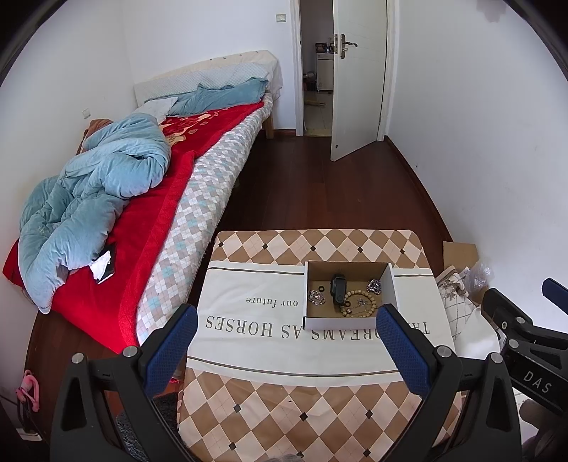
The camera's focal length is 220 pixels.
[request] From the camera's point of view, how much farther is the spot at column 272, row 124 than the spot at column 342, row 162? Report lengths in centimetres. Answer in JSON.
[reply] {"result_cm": 29}
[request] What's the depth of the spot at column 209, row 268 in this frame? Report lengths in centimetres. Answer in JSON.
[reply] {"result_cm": 52}
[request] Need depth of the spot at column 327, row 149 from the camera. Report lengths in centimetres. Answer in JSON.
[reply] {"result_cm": 187}
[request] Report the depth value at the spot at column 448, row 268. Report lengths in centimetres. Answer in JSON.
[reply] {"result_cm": 73}
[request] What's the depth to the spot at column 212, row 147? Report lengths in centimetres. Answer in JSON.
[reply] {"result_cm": 92}
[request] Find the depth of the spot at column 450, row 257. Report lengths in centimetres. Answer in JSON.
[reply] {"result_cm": 75}
